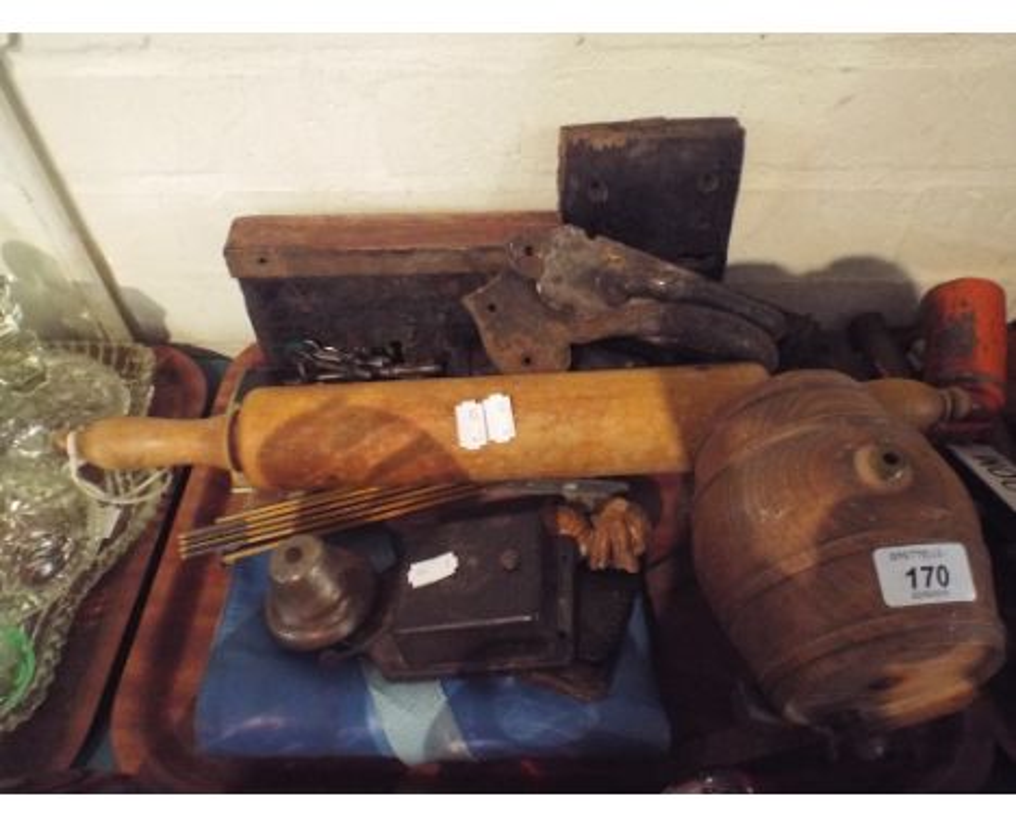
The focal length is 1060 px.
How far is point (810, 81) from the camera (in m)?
0.512
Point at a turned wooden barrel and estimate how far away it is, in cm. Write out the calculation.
Pixel: (841, 558)
Endpoints: (750, 393), (932, 715)
Apparent span = √((932 - 750)² + (715 - 393)²) = 370 px
Actual span ≈ 14.5 cm
Depth = focal length × actual span / apparent span = 1060 × 14.5 / 370 = 41.5 cm
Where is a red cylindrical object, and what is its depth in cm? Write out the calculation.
Pixel: (967, 341)
Endpoints: (956, 281), (982, 419)
Apparent span = √((982 - 956)² + (419 - 281)²) = 140 px
Actual span ≈ 7.7 cm
Depth = focal length × actual span / apparent span = 1060 × 7.7 / 140 = 58.3 cm
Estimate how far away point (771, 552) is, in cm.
42.1
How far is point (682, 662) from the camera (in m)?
0.516
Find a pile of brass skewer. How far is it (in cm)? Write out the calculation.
Pixel: (315, 517)
Endpoints: (181, 545), (480, 485)
Apparent span = √((480 - 181)² + (545 - 485)²) = 305 px
Actual span ≈ 15.6 cm
Depth = focal length × actual span / apparent span = 1060 × 15.6 / 305 = 54.2 cm
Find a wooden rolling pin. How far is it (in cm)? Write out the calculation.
Pixel: (433, 435)
Endpoints: (81, 448), (765, 376)
Apparent span = √((765 - 81)² + (448 - 376)²) = 688 px
Actual span ≈ 34.1 cm
Depth = focal length × actual span / apparent span = 1060 × 34.1 / 688 = 52.5 cm
